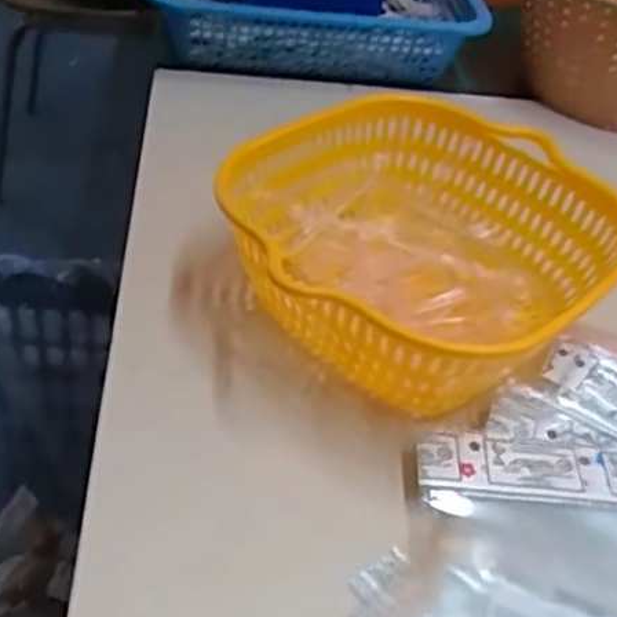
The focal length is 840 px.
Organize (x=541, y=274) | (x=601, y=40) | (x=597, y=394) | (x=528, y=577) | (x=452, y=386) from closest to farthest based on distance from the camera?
(x=528, y=577) → (x=452, y=386) → (x=597, y=394) → (x=541, y=274) → (x=601, y=40)

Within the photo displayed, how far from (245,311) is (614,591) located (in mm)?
235

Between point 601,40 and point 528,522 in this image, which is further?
point 601,40

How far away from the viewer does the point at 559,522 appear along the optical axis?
1.253 ft

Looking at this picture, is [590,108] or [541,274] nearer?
[541,274]

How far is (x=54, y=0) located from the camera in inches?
59.37

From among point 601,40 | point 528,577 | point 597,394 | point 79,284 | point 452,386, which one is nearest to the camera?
point 528,577

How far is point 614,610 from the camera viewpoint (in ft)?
1.16

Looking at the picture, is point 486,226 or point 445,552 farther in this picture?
point 486,226

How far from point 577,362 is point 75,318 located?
2.296ft

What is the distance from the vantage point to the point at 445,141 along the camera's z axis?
53.3 cm

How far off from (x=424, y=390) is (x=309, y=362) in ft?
0.26

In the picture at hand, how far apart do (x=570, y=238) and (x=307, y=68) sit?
312mm

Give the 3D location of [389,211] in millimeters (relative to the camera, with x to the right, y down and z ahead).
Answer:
(52, -63, 540)

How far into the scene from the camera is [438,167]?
1.751 ft

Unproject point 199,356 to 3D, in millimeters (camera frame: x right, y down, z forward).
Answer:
(-58, 25, 449)

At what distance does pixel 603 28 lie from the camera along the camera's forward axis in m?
0.64

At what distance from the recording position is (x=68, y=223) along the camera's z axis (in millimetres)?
1541

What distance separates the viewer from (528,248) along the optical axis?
20.07 inches

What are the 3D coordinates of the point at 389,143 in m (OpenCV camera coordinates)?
(0.052, -0.106, 0.534)

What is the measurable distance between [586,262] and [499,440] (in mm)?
136

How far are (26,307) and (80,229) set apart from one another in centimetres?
57.3

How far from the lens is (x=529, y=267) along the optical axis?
509 millimetres
